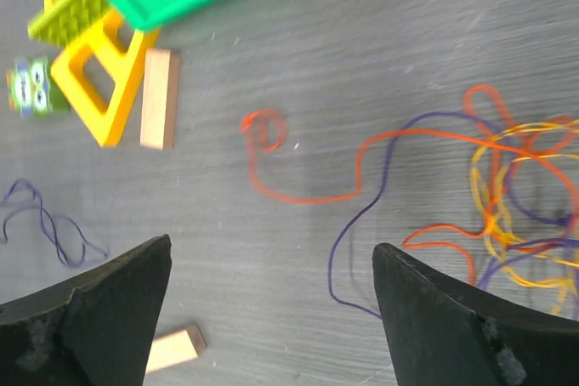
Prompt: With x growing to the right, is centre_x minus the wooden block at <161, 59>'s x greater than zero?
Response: yes

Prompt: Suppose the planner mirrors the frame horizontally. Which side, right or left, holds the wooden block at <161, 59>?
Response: right

